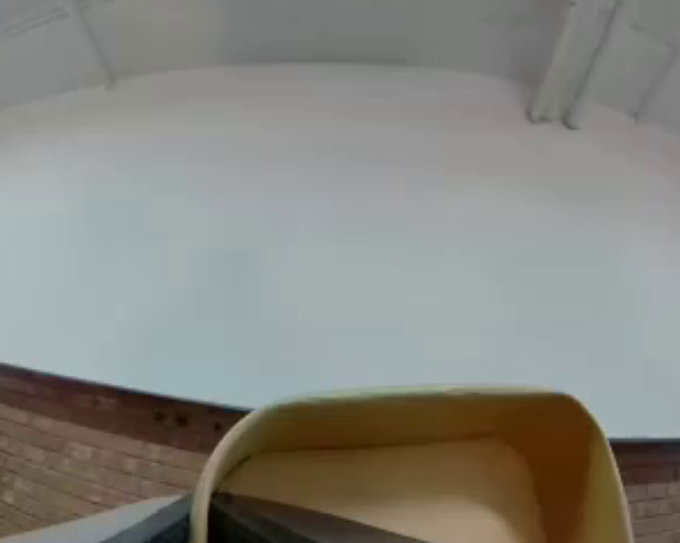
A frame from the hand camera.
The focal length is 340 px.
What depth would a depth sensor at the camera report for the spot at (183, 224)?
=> 1.14 meters
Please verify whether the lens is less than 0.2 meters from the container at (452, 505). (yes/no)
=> yes
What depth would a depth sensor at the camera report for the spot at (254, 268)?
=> 1.08 meters
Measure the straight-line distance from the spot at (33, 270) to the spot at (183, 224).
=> 0.64 meters
